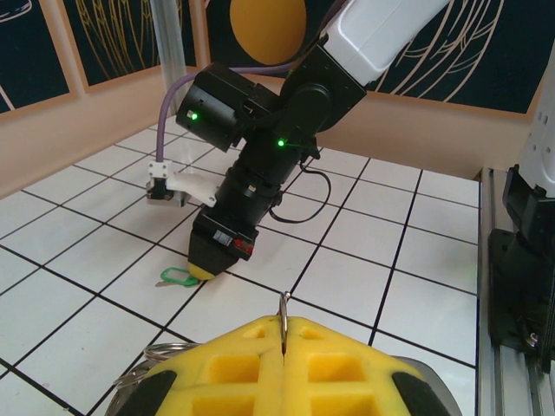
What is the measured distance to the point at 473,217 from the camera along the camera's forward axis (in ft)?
1.73

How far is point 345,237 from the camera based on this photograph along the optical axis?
486 millimetres

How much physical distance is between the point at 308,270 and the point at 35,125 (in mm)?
555

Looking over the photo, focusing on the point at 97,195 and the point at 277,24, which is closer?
the point at 97,195

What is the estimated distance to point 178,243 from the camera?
1.543 ft

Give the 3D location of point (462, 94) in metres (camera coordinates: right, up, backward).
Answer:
(0.337, 0.209, -0.613)

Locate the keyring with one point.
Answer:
(284, 305)

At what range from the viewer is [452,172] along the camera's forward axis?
0.69 metres

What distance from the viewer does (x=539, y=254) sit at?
13.82 inches

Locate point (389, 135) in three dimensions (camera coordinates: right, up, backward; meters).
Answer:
(0.235, 0.153, -0.706)

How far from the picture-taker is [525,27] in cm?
53.0

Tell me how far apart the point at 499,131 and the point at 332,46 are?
504 mm

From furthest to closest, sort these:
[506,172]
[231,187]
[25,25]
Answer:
[506,172], [25,25], [231,187]

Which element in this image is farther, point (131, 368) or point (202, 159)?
point (202, 159)

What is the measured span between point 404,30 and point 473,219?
1.213 ft

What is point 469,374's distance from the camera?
1.060 feet

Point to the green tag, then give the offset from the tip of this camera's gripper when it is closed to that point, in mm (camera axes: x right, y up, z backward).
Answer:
[178, 276], offset (-122, -47, -329)

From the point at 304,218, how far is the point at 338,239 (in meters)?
0.07

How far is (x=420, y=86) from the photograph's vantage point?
0.64 metres
